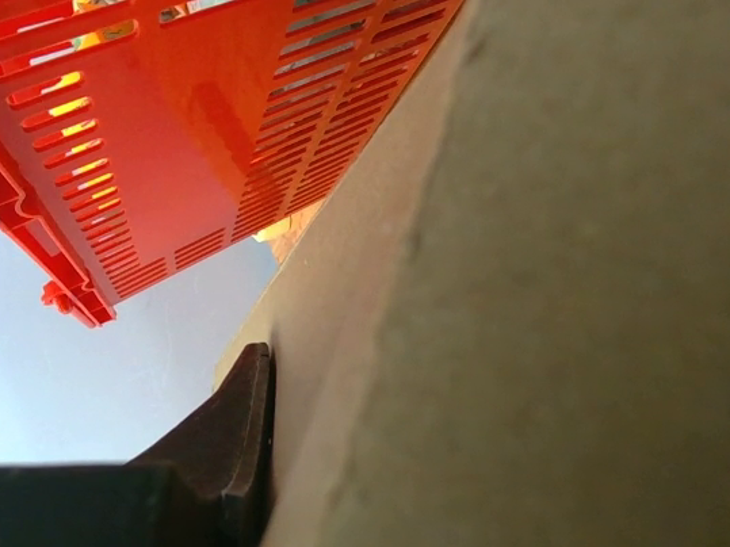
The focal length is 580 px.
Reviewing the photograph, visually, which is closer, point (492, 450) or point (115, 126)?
point (492, 450)

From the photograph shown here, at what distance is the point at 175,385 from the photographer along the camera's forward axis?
799mm

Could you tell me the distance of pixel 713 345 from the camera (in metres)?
0.05

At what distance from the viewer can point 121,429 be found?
76.7 centimetres

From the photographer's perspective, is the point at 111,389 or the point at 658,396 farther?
the point at 111,389

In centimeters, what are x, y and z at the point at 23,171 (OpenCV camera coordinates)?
(-12.0, -3.6, 18.9)

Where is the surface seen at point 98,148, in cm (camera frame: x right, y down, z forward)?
(-10.3, -4.9, 21.3)

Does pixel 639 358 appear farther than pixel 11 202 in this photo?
No

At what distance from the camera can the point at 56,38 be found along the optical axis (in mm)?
144

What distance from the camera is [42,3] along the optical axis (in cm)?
12.8

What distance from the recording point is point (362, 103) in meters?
0.34

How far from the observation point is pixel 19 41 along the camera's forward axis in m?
0.14

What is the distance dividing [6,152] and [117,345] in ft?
2.21

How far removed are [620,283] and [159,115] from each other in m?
0.20

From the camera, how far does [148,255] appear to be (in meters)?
0.38

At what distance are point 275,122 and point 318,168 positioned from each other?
0.378 ft

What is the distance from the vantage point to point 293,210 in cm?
48.1

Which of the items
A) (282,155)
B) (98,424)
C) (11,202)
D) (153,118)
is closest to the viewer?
(11,202)

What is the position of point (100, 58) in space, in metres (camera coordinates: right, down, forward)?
(-0.079, -0.065, 0.166)

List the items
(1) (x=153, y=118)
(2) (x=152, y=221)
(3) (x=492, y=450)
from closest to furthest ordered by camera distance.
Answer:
(3) (x=492, y=450) < (1) (x=153, y=118) < (2) (x=152, y=221)

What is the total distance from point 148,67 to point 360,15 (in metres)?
0.09

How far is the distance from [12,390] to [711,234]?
86.5 centimetres

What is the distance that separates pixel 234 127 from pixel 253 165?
0.208 ft
